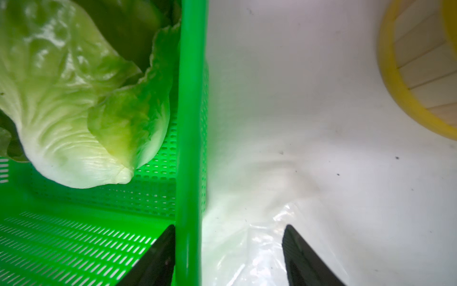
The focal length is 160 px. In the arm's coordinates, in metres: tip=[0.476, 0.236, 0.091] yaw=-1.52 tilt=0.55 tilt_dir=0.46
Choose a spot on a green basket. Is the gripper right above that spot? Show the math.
Green basket: pixel (76, 236)
Spot straight below the gripper: (247, 196)
Error right in the picture ≈ -0.179 m
Error up in the picture ≈ -0.043 m
Picture right, in the arm's axes = (cos(yaw), sin(yaw)) = (cos(-1.52), sin(-1.52)) = (0.051, -0.999)
Picture up, in the arm's axes = (-sin(yaw), cos(yaw)) = (0.999, 0.051)
Move = error right × picture right + error up × picture up = -0.179 × (0.051, -0.999) + (-0.043) × (0.999, 0.051) = (-0.052, 0.177) m
Target = tip + move = (0.476, 0.236) + (-0.052, 0.177) = (0.424, 0.413) m
Distance to move = √((-0.052)² + 0.177²) = 0.184 m
Lined up (within 0.02 m)? 0.184 ≥ 0.02, so no
